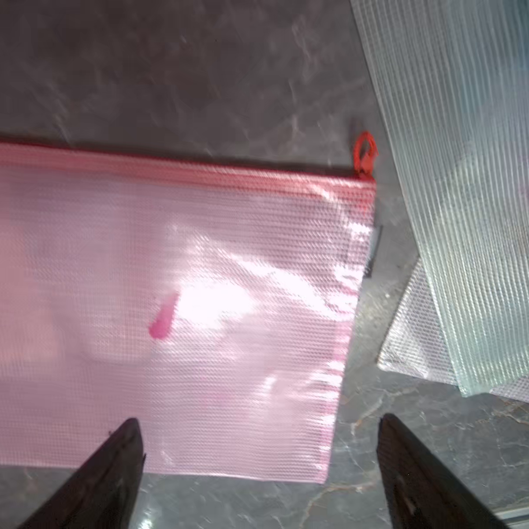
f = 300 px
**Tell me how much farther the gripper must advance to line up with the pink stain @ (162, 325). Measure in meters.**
0.106 m

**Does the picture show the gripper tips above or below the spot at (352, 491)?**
Above

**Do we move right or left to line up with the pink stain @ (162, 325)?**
Left

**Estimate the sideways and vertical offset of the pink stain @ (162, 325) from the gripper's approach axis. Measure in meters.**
Left by 0.070 m, then down by 0.044 m

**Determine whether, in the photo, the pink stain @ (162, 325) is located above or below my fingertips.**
Above

